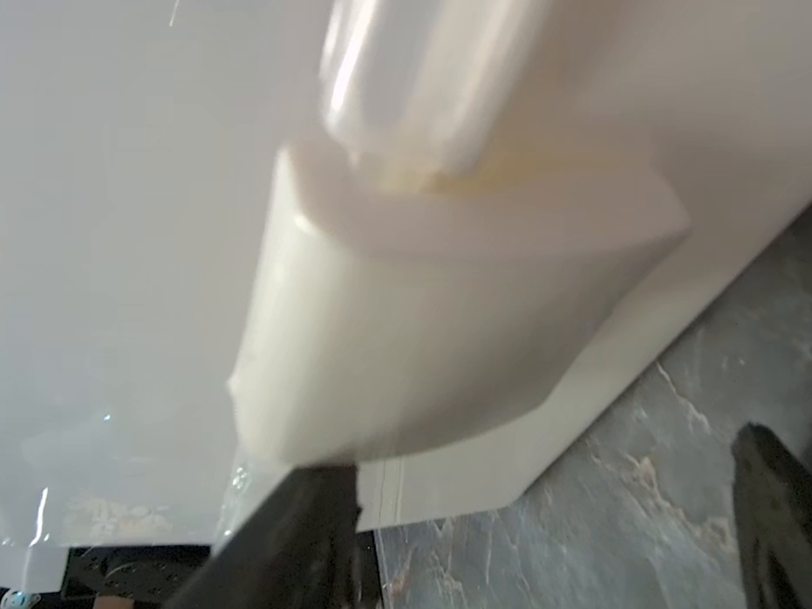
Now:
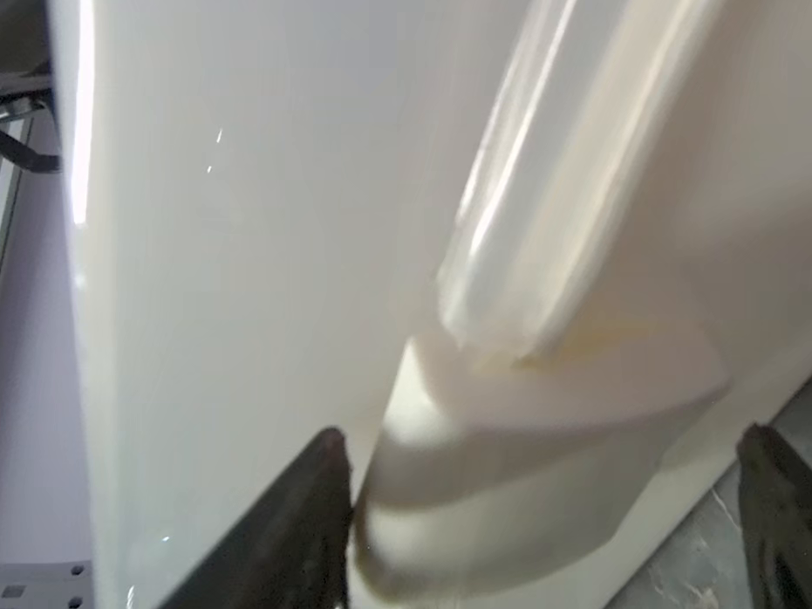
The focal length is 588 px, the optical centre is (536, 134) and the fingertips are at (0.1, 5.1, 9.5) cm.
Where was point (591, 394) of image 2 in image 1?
[523, 231]
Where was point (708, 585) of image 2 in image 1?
[646, 453]
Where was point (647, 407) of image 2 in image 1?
[594, 247]
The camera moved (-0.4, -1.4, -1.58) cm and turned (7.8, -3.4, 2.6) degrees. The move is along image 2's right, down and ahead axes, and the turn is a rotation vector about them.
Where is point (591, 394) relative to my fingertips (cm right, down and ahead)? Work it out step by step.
In image 1: (523, 231)
Lens distortion: small, but non-square pixels can throw off triangulation
Depth by eye ≈ 7.9 cm
Right of the camera ≈ 0.7 cm
Down from the camera ≈ 3.3 cm
Offset = (right, down, depth) − fingertips = (0.7, 3.3, 7.9) − (0.1, 5.1, 9.5) = (0.6, -1.8, -1.6) cm
Between the fingers? no
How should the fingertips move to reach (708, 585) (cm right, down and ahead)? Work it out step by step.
In image 1: (646, 453)
Lens distortion: small, but non-square pixels can throw off triangulation
Depth by eye ≈ 13.3 cm
Right of the camera ≈ 3.9 cm
Down from the camera ≈ 9.5 cm
Offset = (right, down, depth) − fingertips = (3.9, 9.5, 13.3) − (0.1, 5.1, 9.5) = (3.8, 4.4, 3.8) cm
Between the fingers? no
